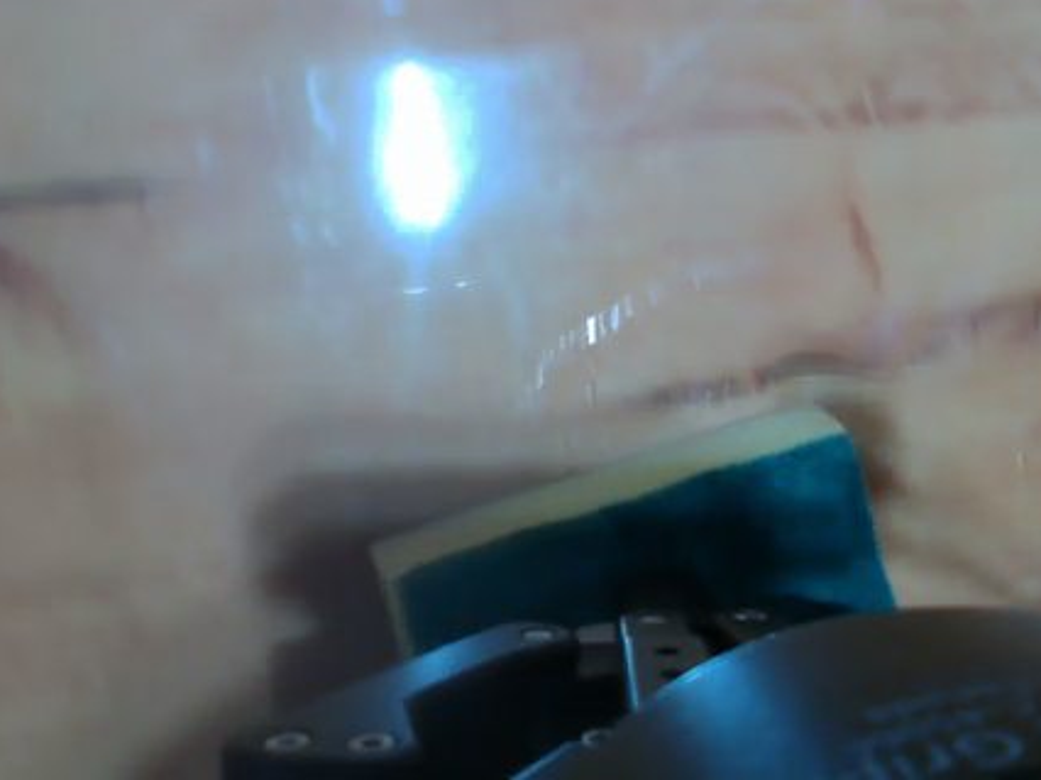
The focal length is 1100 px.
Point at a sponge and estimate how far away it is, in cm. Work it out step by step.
Position in the image: (724, 522)
Opposite edges: (372, 552), (868, 506)
Apparent span = √((868 − 372)² + (552 − 506)²) = 498 px
True span ≈ 9.6 cm
Distance from the camera = focal length × true span / apparent span = 1100 × 9.6 / 498 = 21.2 cm
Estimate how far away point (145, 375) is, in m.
0.23
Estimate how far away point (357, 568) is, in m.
0.23
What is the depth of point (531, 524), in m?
0.20
